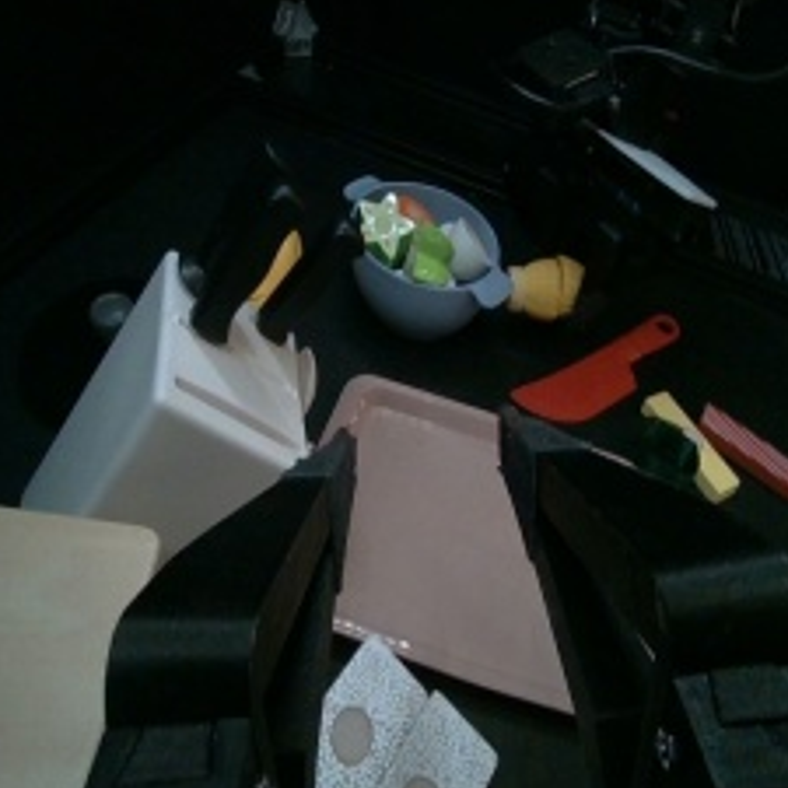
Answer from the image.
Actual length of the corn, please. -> about 5.5 cm
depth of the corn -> about 46.5 cm
